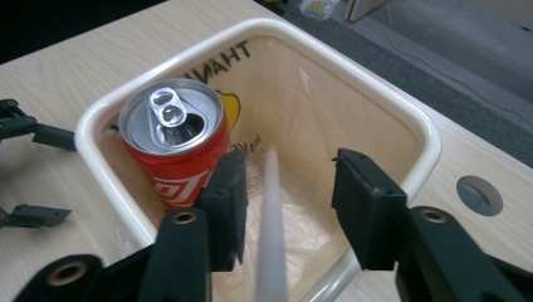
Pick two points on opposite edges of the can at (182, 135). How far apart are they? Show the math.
Real size ≈ 5.1 cm
Edges: (140, 164), (223, 109)
Size in the image = √((223 − 140)² + (164 − 109)²) = 100 px
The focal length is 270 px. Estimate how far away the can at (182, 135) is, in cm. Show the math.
Depth = focal length × real size / size in the image = 270 × 5.1 / 100 = 13.8 cm
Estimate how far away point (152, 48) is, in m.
0.406
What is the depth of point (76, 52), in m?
0.391
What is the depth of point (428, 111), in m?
0.373
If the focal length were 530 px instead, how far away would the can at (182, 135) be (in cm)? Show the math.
Depth = focal length × real size / size in the image = 530 × 5.1 / 100 = 27.0 cm
